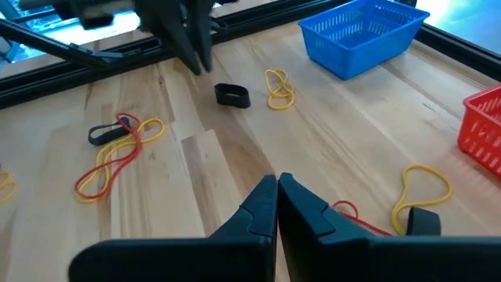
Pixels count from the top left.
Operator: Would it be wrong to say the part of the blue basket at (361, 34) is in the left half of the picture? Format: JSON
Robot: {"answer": "yes"}
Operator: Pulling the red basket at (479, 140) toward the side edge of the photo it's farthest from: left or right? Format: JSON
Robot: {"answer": "left"}
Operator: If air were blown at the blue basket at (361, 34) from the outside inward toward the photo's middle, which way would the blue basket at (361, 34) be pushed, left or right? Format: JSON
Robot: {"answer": "left"}
